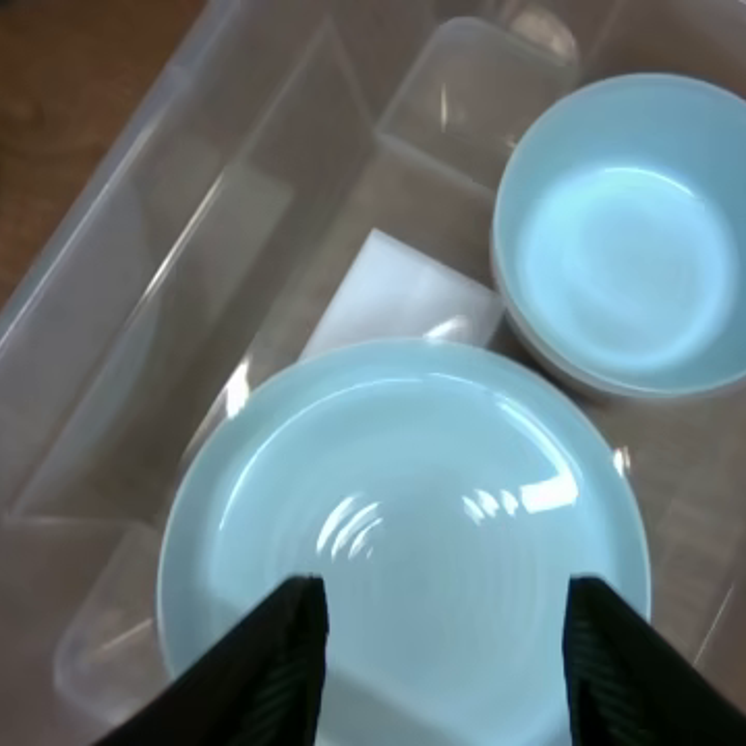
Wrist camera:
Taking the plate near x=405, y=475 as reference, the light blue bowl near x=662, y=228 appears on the right side in the photo.
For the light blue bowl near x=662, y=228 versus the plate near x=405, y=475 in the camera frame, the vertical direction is up.
